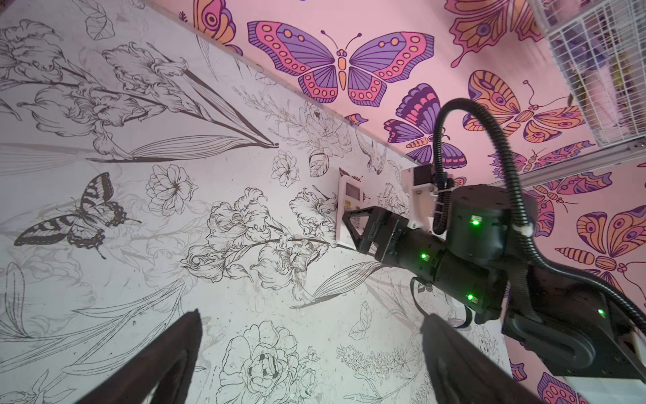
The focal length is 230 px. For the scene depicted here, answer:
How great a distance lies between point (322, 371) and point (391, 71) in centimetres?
51.2

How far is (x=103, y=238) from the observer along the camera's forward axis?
240mm

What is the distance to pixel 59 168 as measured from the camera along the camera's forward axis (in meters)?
0.24

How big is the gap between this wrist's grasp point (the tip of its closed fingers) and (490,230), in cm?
20.8

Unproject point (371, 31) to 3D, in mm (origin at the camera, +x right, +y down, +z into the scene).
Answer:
(106, -269, 393)

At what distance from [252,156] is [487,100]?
0.53 m

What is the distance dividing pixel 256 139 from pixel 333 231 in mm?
202

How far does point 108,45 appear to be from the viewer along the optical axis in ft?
0.97

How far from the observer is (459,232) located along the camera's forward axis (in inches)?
9.11

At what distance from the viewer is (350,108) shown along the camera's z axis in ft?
1.78

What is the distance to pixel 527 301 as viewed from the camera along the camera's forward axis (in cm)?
20.6

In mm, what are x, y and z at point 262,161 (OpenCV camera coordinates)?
(-80, -56, 376)

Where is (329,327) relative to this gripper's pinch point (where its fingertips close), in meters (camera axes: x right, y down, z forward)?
(0.031, 0.140, 0.262)

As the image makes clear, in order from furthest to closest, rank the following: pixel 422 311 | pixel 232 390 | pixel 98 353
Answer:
pixel 422 311 → pixel 232 390 → pixel 98 353

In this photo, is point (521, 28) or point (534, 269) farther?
point (521, 28)

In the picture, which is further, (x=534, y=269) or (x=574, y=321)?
(x=534, y=269)

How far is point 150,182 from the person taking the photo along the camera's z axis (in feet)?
0.91

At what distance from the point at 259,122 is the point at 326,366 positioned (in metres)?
0.38

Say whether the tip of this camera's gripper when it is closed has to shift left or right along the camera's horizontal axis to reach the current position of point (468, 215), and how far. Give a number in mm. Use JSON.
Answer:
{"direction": "right", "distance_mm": 153}

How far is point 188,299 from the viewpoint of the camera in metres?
0.27

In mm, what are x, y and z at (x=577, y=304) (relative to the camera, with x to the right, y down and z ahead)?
(231, 86, 195)

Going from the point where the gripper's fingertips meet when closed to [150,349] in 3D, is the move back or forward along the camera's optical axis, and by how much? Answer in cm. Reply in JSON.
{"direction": "back", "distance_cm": 2.1}

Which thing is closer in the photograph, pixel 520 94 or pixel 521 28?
pixel 521 28

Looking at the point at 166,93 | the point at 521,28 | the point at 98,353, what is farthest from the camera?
the point at 521,28

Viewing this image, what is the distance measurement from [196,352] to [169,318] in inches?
8.06

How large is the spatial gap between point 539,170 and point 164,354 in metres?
1.01

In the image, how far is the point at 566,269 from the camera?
0.669ft
